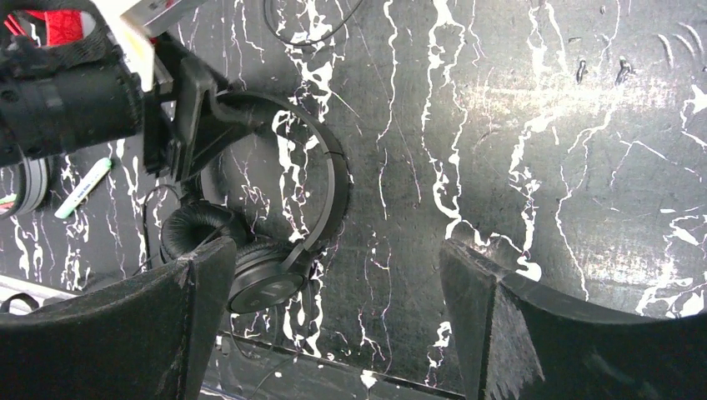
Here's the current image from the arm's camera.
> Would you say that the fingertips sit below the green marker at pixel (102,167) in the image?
yes
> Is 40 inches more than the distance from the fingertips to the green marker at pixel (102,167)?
yes
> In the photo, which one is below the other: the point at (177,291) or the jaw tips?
the point at (177,291)
